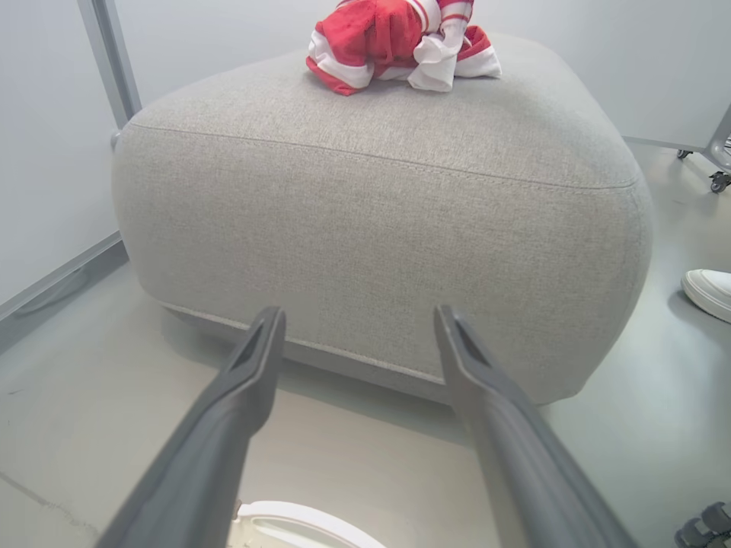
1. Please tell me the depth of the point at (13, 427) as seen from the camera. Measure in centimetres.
around 42.2 centimetres
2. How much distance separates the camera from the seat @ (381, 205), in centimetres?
around 29.2 centimetres
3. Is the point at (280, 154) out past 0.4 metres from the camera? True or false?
false
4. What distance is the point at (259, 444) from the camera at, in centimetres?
around 42.7 centimetres
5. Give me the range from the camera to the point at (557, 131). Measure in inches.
around 11.7 inches
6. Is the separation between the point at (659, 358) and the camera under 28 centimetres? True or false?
false
